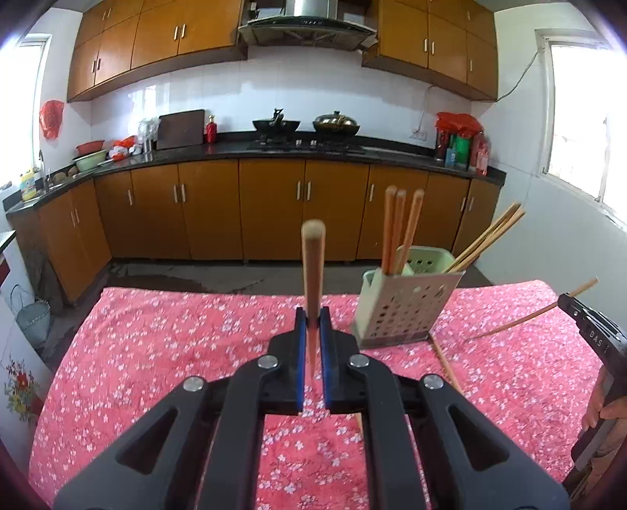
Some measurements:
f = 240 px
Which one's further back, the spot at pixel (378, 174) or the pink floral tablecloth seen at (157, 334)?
spot at pixel (378, 174)
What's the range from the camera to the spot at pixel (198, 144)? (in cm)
159
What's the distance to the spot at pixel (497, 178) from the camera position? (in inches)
57
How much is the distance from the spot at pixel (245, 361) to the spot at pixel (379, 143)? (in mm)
1960
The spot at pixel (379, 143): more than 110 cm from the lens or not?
yes
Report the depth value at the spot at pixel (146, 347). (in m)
0.29
